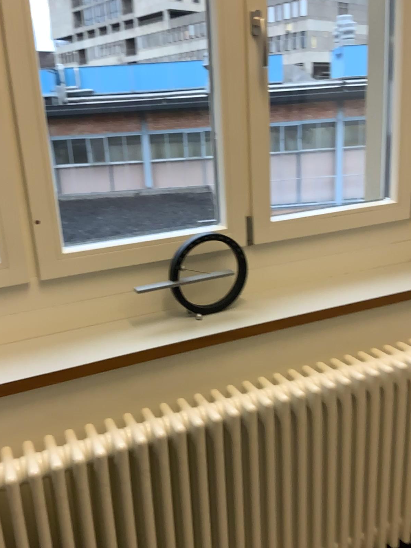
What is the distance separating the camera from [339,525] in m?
1.60

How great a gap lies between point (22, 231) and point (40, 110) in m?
0.30

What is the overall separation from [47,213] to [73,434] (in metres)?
0.53

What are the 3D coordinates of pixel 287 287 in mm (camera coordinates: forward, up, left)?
(1709, -43, -253)

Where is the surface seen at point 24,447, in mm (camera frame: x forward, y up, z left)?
(1214, -380, 397)

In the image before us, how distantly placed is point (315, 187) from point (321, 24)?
68 centimetres

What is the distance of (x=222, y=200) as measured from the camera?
1562mm

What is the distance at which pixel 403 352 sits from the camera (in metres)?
1.59

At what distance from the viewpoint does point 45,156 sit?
1.32 m

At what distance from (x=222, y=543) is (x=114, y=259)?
0.78 meters

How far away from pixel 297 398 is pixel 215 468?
265 millimetres

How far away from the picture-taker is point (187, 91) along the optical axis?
10.8 feet

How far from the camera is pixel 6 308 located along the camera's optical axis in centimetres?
139

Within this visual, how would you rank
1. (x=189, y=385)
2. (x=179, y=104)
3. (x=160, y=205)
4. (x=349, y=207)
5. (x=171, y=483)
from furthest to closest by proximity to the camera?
(x=160, y=205) → (x=179, y=104) → (x=349, y=207) → (x=189, y=385) → (x=171, y=483)

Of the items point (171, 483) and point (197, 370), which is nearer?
point (171, 483)

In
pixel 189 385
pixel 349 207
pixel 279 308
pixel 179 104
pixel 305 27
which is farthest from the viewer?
pixel 179 104

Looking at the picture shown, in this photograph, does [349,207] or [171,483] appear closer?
[171,483]

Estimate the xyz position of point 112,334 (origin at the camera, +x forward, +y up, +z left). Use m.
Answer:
(1.45, -0.16, 0.25)

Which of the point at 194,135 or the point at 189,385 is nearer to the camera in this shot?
the point at 189,385

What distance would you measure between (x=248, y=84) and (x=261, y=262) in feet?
1.72

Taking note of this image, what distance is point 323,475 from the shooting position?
1506 millimetres

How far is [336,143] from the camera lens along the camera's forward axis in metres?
2.24

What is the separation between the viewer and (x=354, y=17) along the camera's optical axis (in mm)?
2050
